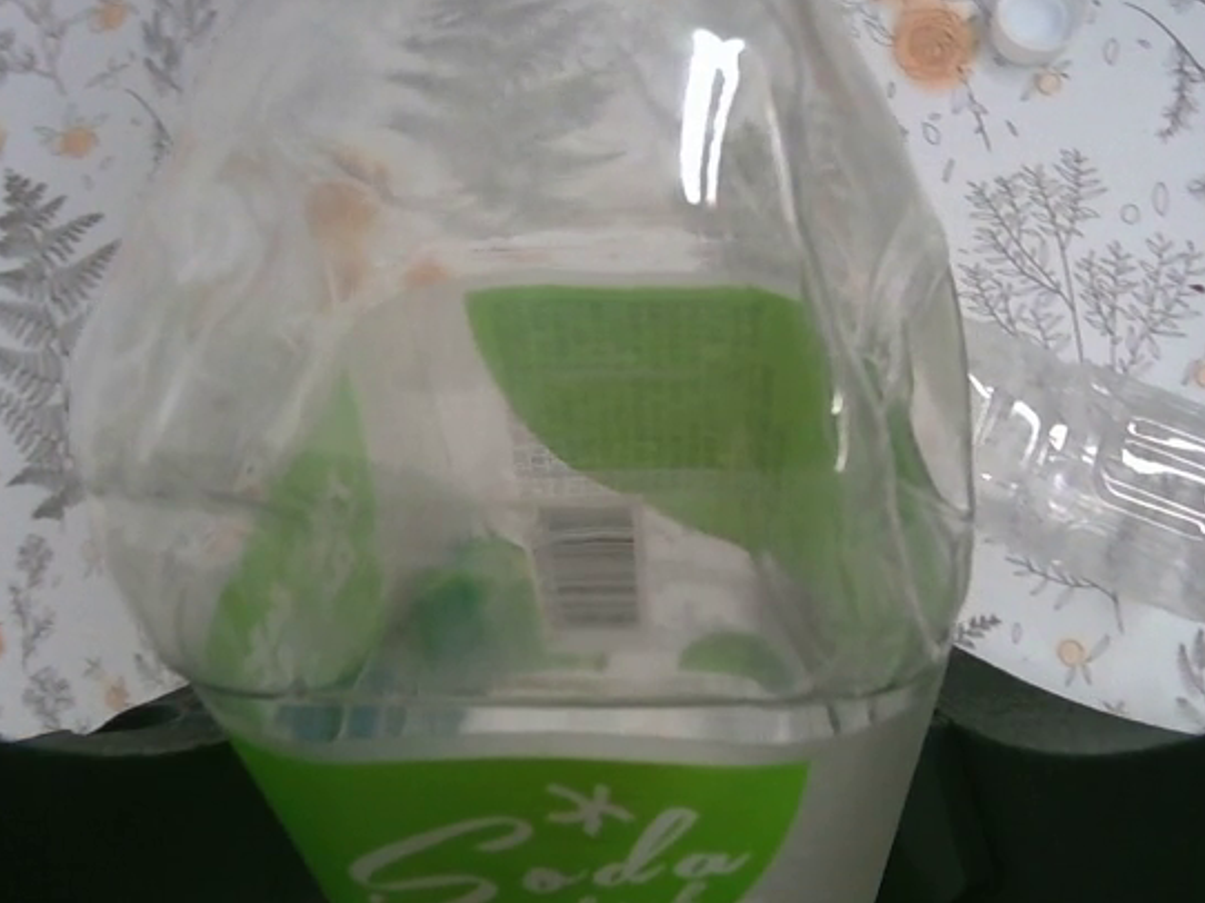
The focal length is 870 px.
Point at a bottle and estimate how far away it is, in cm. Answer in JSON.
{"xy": [523, 432], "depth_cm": 27.5}
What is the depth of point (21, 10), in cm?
39.1
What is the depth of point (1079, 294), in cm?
30.8
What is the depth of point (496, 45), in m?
0.349
